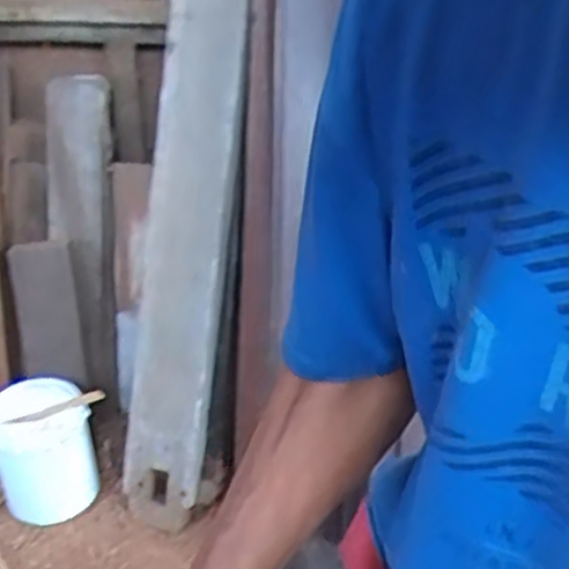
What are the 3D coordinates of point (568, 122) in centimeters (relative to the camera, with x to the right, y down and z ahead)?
(8.1, -4.6, 24.6)

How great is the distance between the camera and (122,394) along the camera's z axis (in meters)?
1.735

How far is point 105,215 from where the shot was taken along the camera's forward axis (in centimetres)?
172.5

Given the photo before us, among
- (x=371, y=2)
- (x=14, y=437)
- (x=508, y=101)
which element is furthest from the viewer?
(x=14, y=437)

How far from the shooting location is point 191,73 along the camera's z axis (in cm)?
143.8

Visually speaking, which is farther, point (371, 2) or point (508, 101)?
point (371, 2)

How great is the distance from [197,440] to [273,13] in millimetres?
731

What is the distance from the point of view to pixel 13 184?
175.0 centimetres

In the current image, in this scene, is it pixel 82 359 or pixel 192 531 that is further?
pixel 82 359

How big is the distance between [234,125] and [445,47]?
116.5cm

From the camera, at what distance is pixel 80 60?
1668 millimetres

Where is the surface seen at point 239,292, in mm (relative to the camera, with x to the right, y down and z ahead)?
(-80, 14, 1482)

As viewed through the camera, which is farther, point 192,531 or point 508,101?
point 192,531

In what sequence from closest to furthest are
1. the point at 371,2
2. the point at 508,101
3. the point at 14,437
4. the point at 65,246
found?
the point at 508,101
the point at 371,2
the point at 14,437
the point at 65,246

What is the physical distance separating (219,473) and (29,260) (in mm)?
539

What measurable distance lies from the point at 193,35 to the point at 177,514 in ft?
2.773

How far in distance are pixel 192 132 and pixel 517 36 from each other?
1.225m

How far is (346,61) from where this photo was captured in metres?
0.319

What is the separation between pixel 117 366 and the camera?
1750mm

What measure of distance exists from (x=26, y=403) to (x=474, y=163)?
4.124ft

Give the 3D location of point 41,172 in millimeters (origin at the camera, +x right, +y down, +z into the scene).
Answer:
(-517, -237, 1743)

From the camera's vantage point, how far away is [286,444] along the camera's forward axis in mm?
486

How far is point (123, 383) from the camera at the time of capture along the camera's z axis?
173.1cm
